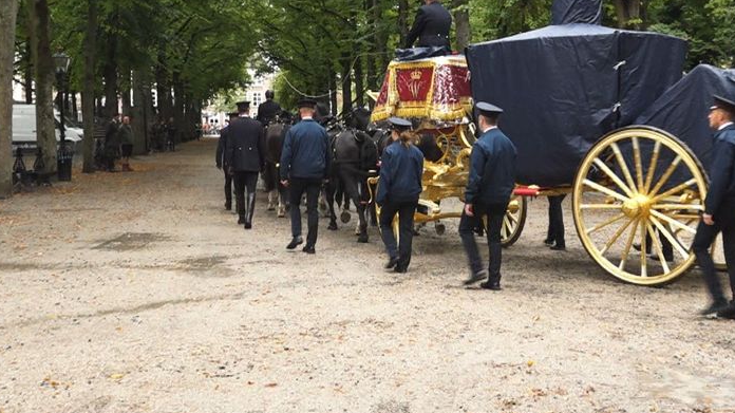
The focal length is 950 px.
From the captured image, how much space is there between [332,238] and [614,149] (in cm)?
558

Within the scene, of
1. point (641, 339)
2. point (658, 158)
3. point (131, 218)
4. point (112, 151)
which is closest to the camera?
point (641, 339)

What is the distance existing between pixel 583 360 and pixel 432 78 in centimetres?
626

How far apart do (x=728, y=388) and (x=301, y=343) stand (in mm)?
3050

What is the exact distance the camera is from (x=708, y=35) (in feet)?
127

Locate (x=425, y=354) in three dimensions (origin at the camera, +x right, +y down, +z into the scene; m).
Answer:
(0.41, 1.05, 6.85)

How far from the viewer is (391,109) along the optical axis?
41.8 feet

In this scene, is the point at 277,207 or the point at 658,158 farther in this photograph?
the point at 277,207

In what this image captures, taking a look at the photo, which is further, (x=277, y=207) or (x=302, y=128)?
(x=277, y=207)

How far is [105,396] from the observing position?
5986 millimetres

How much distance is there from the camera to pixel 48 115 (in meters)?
25.2

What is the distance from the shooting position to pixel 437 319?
803 cm

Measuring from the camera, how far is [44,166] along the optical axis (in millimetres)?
24906

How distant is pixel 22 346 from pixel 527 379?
3819 millimetres

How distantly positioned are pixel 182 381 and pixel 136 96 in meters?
34.9

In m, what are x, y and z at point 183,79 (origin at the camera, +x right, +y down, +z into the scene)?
(-10.19, -7.03, 53.24)

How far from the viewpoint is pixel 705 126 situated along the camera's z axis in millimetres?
9056

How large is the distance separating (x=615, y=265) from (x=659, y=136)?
1971mm

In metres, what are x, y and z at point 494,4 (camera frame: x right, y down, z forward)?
(2.76, -4.38, 20.48)

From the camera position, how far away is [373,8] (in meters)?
31.0

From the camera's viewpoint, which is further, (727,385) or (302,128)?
(302,128)

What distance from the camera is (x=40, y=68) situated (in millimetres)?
24722

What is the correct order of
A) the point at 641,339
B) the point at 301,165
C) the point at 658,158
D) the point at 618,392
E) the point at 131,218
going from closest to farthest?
the point at 618,392
the point at 641,339
the point at 658,158
the point at 301,165
the point at 131,218
